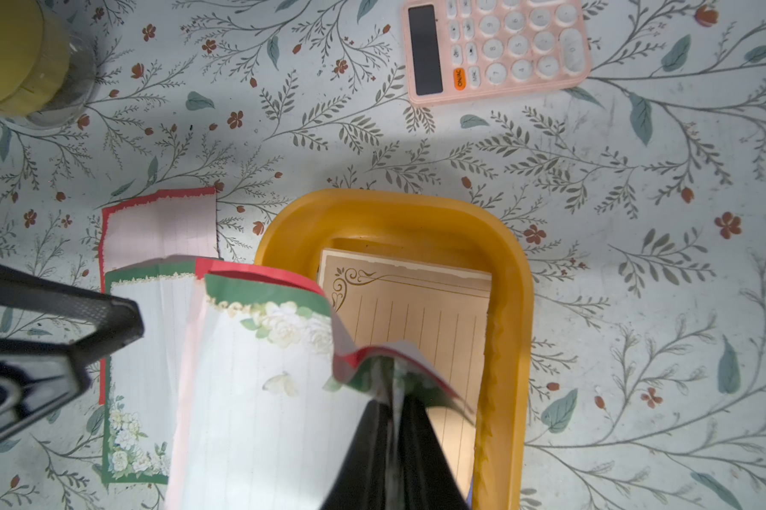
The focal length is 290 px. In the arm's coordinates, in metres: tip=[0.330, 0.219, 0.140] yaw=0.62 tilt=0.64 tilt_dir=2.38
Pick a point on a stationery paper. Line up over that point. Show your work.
Stationery paper: at (417, 303)
Where the gripper would land: (400, 416)
Error right in the picture ≈ -0.004 m
Error up in the picture ≈ 0.035 m
Picture right, in the arm's axes = (cos(yaw), sin(yaw)) = (cos(0.62), sin(0.62)) = (0.814, 0.581)
Picture up, in the arm's axes = (-sin(yaw), cos(yaw)) = (-0.581, 0.814)
Move = error right * picture right + error up * picture up = -0.004 * (0.814, 0.581) + 0.035 * (-0.581, 0.814) = (-0.024, 0.026) m
Goal = tip + move = (0.330, 0.219) + (-0.024, 0.026) = (0.306, 0.245) m
Length of the move = sqrt((-0.024)^2 + 0.026^2) = 0.035 m
Lined up already (within 0.02 m)? 0.035 >= 0.02, so no
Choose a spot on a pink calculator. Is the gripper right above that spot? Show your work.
Pink calculator: at (483, 48)
Where the gripper would land: (400, 416)
Error right in the picture ≈ 0.051 m
Error up in the picture ≈ 0.221 m
Picture right, in the arm's axes = (cos(yaw), sin(yaw)) = (cos(0.62), sin(0.62)) = (0.814, 0.581)
Picture up, in the arm's axes = (-sin(yaw), cos(yaw)) = (-0.581, 0.814)
Move = error right * picture right + error up * picture up = 0.051 * (0.814, 0.581) + 0.221 * (-0.581, 0.814) = (-0.087, 0.210) m
Goal = tip + move = (0.330, 0.219) + (-0.087, 0.210) = (0.243, 0.429) m
Length of the move = sqrt((-0.087)^2 + 0.210^2) = 0.227 m
Lined up (within 0.02 m)? 0.227 >= 0.02, so no
